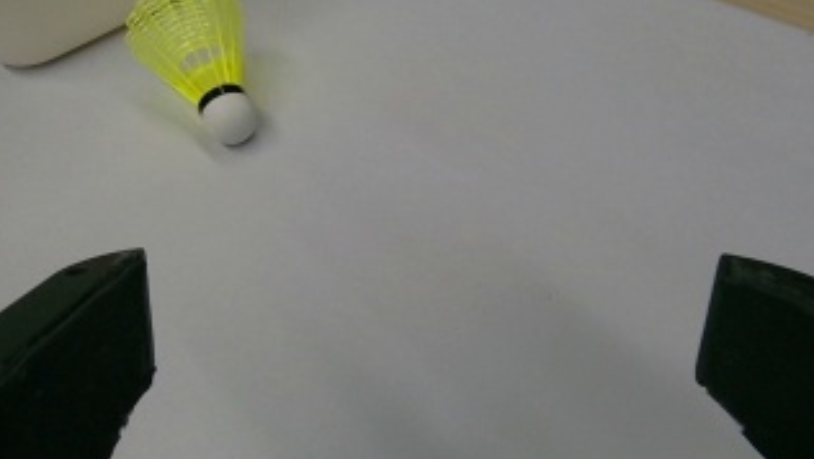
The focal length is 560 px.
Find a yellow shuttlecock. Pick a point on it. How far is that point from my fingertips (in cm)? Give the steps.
Where the fingertips would meet: at (411, 256), depth ≈ 11.2 cm
Yellow shuttlecock: at (184, 21), depth ≈ 28.3 cm
Forward = object depth - fingertip depth = 28.3 - 11.2 = 17.1 cm
Right of the fingertips ≈ -10.2 cm
Down from the fingertips ≈ -10.9 cm
Total distance = √(forward² + right² + down²) = √(17.1² + (-10.2)² + (-10.9)²) = 22.7 cm
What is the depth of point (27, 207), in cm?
27.8
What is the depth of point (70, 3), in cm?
33.1
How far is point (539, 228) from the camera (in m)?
0.241
